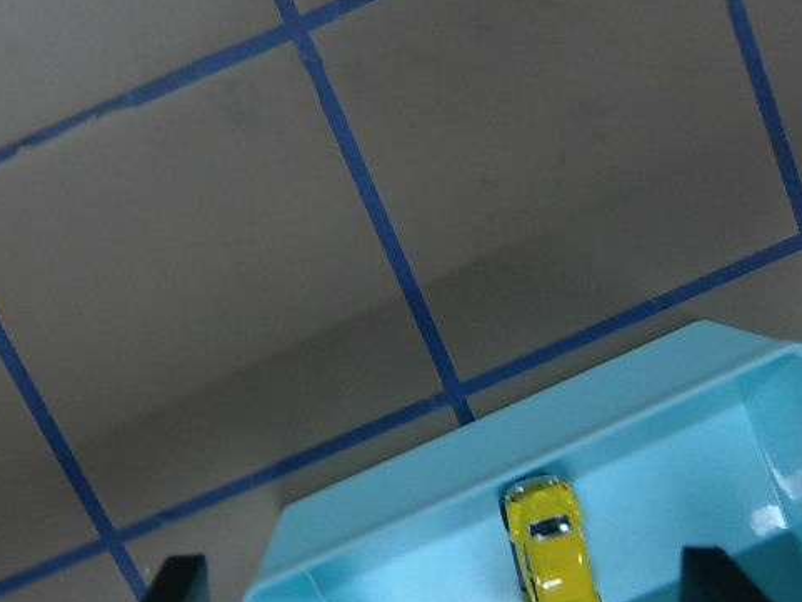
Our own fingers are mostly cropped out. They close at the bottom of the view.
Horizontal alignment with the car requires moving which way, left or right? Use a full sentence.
The side of the gripper that the car is on is the right.
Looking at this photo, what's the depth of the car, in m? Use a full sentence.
The z-distance from the camera to the car is 0.473 meters.
